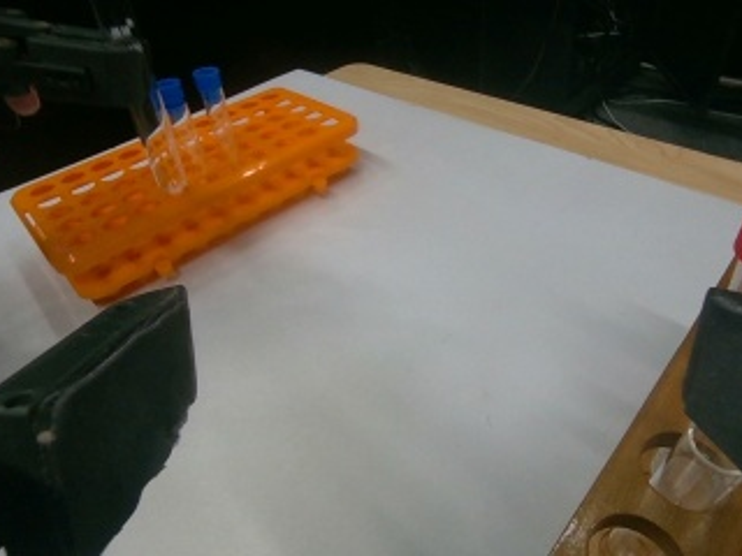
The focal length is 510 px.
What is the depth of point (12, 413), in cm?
5.3
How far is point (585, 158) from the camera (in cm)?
41.9
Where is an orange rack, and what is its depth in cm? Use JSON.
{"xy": [114, 230], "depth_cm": 31.8}
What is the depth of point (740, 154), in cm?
152.2
